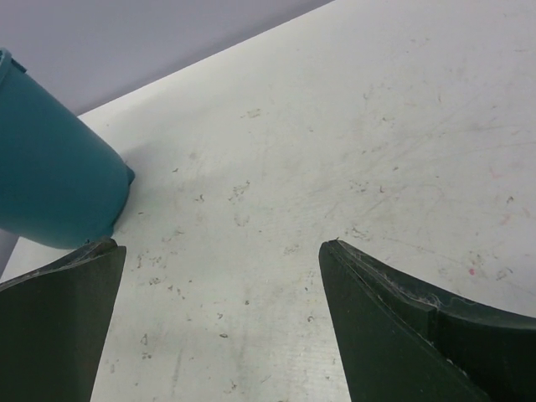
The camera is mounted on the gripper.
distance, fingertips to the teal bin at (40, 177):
44.0 centimeters
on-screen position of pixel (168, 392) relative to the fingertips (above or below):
below
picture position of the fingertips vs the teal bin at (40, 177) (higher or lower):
lower
